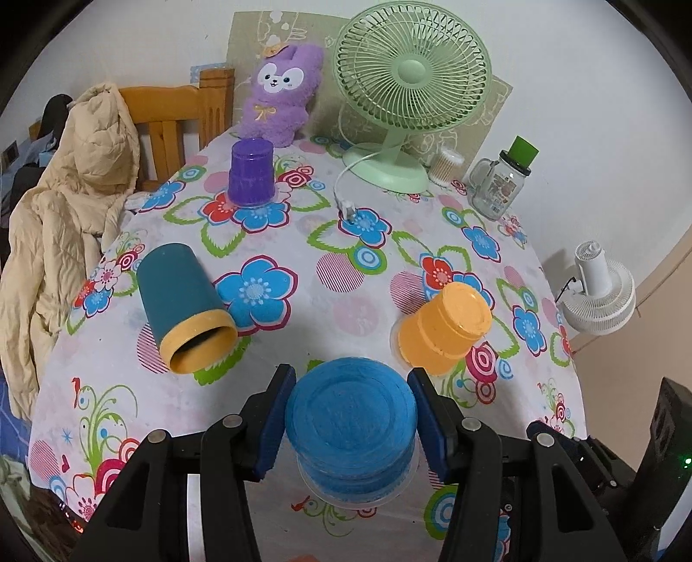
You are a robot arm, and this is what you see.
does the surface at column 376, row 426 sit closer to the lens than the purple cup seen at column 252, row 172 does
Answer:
Yep
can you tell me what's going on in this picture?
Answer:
a black gripper is holding a blue cup over a table with a patterned cloth, with other colored cups, a green fan, a purple plush toy and a glass jar around it.
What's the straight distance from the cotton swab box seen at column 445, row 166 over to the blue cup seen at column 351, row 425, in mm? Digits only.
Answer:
533
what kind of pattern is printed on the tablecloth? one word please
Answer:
floral
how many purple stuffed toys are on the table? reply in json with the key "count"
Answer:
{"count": 1}
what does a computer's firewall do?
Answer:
filters network traffic to block unwanted connections
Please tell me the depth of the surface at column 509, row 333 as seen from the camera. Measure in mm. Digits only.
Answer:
312
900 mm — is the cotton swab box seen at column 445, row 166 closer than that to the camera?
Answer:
Yep
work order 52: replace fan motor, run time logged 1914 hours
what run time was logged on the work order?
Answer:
the logged run time was 1914 hours.
